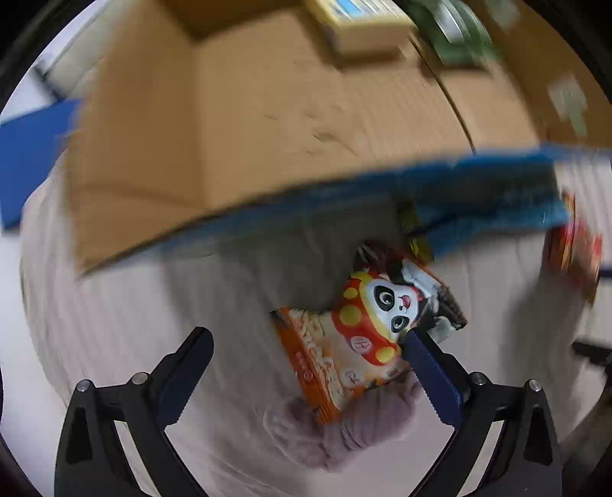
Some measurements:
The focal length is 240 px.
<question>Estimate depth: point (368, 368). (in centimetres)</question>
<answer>13.2 centimeters</answer>
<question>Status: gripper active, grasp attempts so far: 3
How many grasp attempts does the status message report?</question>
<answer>The status message reports 3 grasp attempts.</answer>
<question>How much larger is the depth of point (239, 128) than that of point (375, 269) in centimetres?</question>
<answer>2.7 centimeters</answer>
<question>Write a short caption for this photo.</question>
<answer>A gripper reaches towards a snack packet with a cartoon panda, beside a cardboard box.</answer>
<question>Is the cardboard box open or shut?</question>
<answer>The cardboard box is open.</answer>
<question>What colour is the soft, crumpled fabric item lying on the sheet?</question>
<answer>Dusty pink</answer>
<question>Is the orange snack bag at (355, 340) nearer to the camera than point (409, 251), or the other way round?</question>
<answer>the orange snack bag at (355, 340)</answer>
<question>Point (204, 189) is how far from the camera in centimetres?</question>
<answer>16.6 centimeters</answer>
